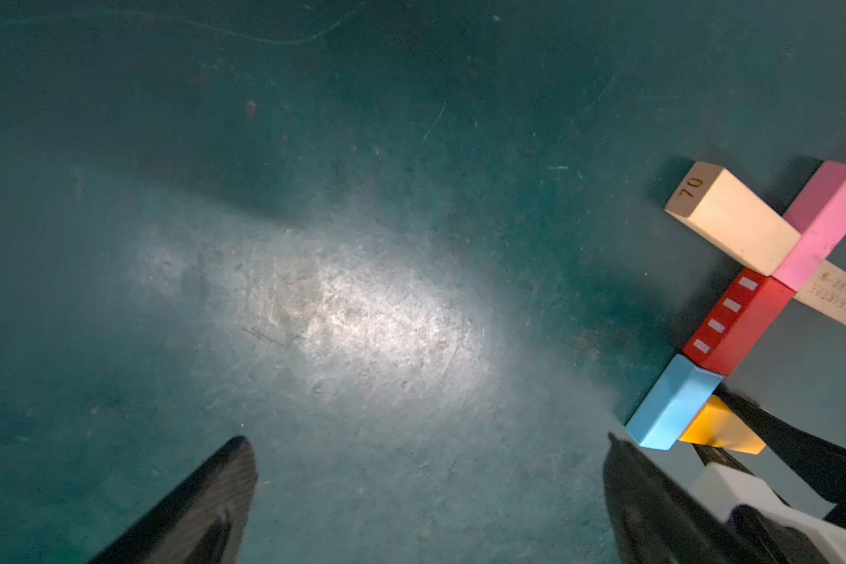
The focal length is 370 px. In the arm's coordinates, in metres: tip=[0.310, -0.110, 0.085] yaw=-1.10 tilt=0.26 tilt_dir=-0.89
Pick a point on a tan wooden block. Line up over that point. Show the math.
Tan wooden block: at (715, 204)
Spot straight below the gripper: (385, 311)
Error right in the image ≈ 0.146 m
Error up in the image ≈ 0.037 m
Image right, in the arm's axes = (cos(yaw), sin(yaw)) = (cos(-1.10), sin(-1.10)) = (0.454, -0.891)
Image up, in the arm's axes = (-sin(yaw), cos(yaw)) = (0.891, 0.454)
Move = error right · image right + error up · image up = 0.146 · (0.454, -0.891) + 0.037 · (0.891, 0.454) = (0.099, -0.113) m
Target = tip + move = (0.310, -0.110) + (0.099, -0.113) = (0.409, -0.223) m
Length of the move = √(0.099² + (-0.113)²) = 0.150 m
Lined up already (within 0.02 m)? 0.150 ≥ 0.02, so no
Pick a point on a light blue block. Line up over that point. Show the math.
Light blue block: at (685, 384)
Spot straight below the gripper: (385, 311)
Error right in the image ≈ 0.164 m
Error up in the image ≈ -0.062 m
Image right, in the arm's axes = (cos(yaw), sin(yaw)) = (cos(-1.10), sin(-1.10)) = (0.454, -0.891)
Image up, in the arm's axes = (-sin(yaw), cos(yaw)) = (0.891, 0.454)
Move = error right · image right + error up · image up = 0.164 · (0.454, -0.891) + (-0.062) · (0.891, 0.454) = (0.019, -0.174) m
Target = tip + move = (0.310, -0.110) + (0.019, -0.174) = (0.329, -0.284) m
Length of the move = √(0.019² + (-0.174)²) = 0.175 m
Lined up already (within 0.02 m)? 0.175 ≥ 0.02, so no
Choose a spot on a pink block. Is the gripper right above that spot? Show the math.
Pink block: at (840, 190)
Spot straight below the gripper: (385, 311)
Error right in the image ≈ 0.219 m
Error up in the image ≈ 0.039 m
Image right, in the arm's axes = (cos(yaw), sin(yaw)) = (cos(-1.10), sin(-1.10)) = (0.454, -0.891)
Image up, in the arm's axes = (-sin(yaw), cos(yaw)) = (0.891, 0.454)
Move = error right · image right + error up · image up = 0.219 · (0.454, -0.891) + 0.039 · (0.891, 0.454) = (0.134, -0.177) m
Target = tip + move = (0.310, -0.110) + (0.134, -0.177) = (0.444, -0.287) m
Length of the move = √(0.134² + (-0.177)²) = 0.222 m
Lined up (within 0.02 m)? 0.222 ≥ 0.02, so no
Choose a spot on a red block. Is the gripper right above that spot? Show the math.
Red block: at (756, 299)
Spot straight below the gripper: (385, 311)
Error right in the image ≈ 0.191 m
Error up in the image ≈ -0.014 m, after correcting for the viewing angle (in raw pixels, the point is above the landing spot)
Image right, in the arm's axes = (cos(yaw), sin(yaw)) = (cos(-1.10), sin(-1.10)) = (0.454, -0.891)
Image up, in the arm's axes = (-sin(yaw), cos(yaw)) = (0.891, 0.454)
Move = error right · image right + error up · image up = 0.191 · (0.454, -0.891) + (-0.014) · (0.891, 0.454) = (0.074, -0.177) m
Target = tip + move = (0.310, -0.110) + (0.074, -0.177) = (0.384, -0.287) m
Length of the move = √(0.074² + (-0.177)²) = 0.192 m
Lined up (within 0.02 m)? 0.192 ≥ 0.02, so no
